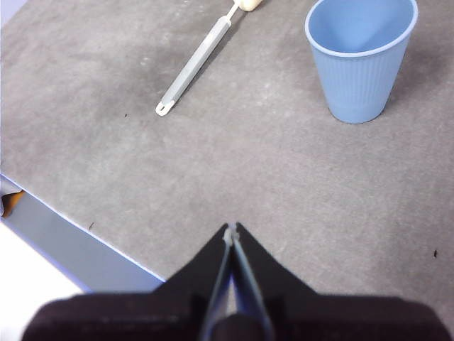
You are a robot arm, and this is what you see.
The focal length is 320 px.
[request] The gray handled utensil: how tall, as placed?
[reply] 2.0 cm.
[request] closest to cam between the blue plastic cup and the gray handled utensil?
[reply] The blue plastic cup.
